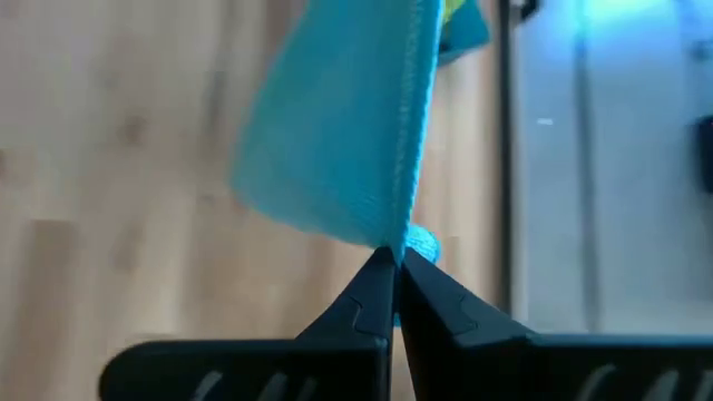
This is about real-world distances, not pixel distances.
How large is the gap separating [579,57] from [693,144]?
39.19 inches

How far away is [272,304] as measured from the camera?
1.311ft

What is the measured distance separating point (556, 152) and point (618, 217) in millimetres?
561

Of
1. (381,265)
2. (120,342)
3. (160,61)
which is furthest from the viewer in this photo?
(160,61)

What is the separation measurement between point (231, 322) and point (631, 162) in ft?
8.010

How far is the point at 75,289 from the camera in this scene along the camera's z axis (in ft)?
1.101

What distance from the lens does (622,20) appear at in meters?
2.179

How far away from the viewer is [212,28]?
410mm

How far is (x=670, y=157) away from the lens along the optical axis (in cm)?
220.1

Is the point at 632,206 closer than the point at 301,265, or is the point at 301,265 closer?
the point at 301,265

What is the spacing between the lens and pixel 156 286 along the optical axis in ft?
1.183

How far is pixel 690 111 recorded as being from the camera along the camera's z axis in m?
2.295

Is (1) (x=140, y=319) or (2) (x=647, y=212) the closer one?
(1) (x=140, y=319)

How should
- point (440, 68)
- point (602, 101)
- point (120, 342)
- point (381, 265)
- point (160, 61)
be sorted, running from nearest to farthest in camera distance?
point (381, 265)
point (120, 342)
point (160, 61)
point (440, 68)
point (602, 101)

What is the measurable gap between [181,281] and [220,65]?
0.242 meters

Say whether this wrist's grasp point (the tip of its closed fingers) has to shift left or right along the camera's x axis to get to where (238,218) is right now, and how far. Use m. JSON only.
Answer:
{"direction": "left", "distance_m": 0.146}

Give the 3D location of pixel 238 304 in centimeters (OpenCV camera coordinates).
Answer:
(-13.2, 11.0, 38.7)

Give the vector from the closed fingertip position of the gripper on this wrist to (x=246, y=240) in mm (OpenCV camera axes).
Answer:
(-137, 23, 288)

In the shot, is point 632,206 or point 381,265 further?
point 632,206

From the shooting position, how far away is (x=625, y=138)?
2.090 meters

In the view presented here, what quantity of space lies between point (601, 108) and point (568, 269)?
37.29 inches

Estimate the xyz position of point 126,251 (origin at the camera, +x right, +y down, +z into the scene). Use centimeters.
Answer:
(-23.3, 4.8, 35.4)

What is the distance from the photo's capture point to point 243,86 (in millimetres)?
415

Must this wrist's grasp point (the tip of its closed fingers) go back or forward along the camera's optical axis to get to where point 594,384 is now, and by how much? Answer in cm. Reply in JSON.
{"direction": "back", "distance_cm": 7.3}

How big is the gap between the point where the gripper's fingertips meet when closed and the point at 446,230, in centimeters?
39.9

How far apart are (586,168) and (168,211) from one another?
2.128m

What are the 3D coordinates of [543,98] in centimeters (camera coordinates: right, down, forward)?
(94.4, -54.0, 187.0)
